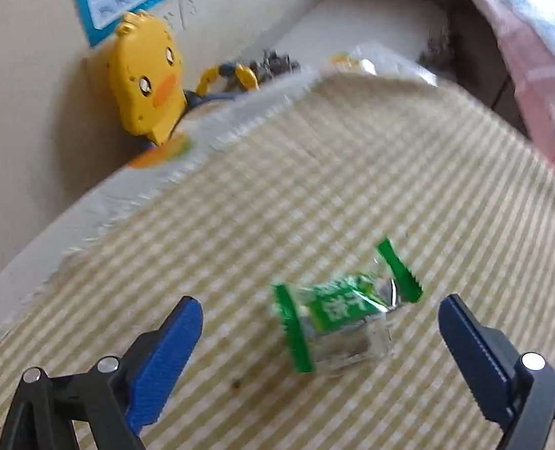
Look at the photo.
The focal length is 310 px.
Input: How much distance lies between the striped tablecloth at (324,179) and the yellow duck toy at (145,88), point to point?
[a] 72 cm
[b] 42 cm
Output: [b] 42 cm
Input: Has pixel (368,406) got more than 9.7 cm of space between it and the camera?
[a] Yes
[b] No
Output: [a] Yes
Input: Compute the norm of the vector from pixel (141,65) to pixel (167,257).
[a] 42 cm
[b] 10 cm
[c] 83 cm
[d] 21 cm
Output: [a] 42 cm
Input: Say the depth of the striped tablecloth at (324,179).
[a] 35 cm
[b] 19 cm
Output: [b] 19 cm
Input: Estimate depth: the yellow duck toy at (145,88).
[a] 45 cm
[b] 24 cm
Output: [a] 45 cm
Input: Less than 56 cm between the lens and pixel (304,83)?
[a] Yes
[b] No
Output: [a] Yes
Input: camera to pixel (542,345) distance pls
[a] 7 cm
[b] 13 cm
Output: [b] 13 cm
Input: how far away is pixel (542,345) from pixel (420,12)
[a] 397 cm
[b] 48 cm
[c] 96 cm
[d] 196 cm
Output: [d] 196 cm
